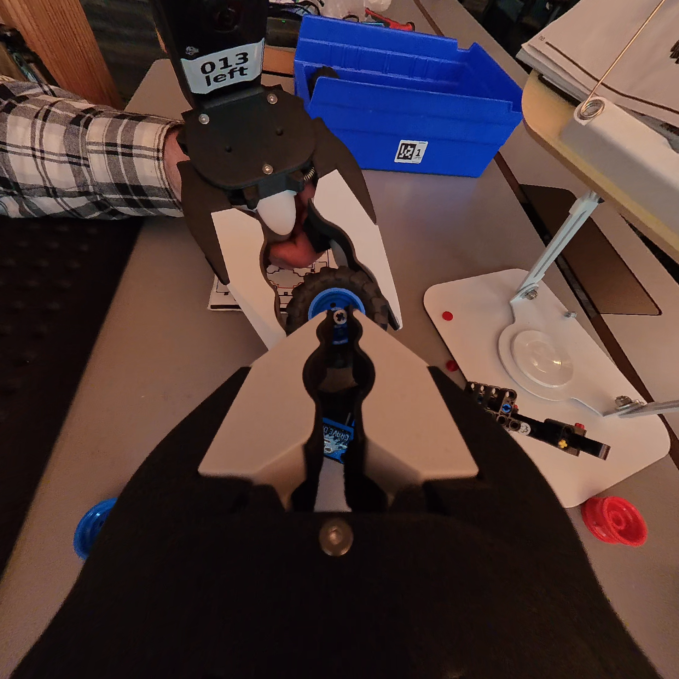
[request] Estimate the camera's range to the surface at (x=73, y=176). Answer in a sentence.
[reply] The depth is 9 inches.
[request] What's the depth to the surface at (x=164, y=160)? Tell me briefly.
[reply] Roughly 9 inches.
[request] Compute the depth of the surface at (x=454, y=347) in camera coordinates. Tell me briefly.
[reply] Around 11 inches.
